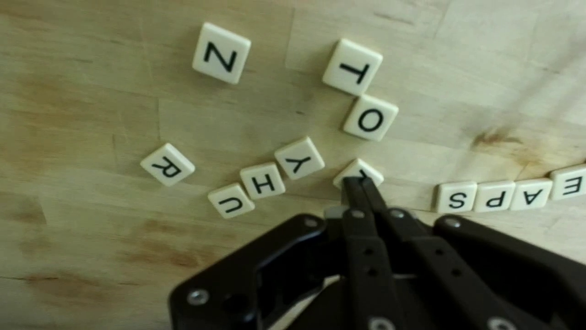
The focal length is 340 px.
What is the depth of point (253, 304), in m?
0.087
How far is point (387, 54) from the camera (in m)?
0.136
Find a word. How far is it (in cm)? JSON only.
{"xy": [505, 196], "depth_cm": 17.7}
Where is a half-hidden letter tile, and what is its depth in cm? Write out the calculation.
Pixel: (358, 167)
Edge pixels: (337, 174), (378, 171)
Span in the image = √((378 − 337)² + (174 − 171)²) = 41 px
Physical span ≈ 2.0 cm
Distance from the camera = focal length × physical span / span in the image = 340 × 2.0 / 41 = 16.6 cm
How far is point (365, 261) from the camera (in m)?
0.093
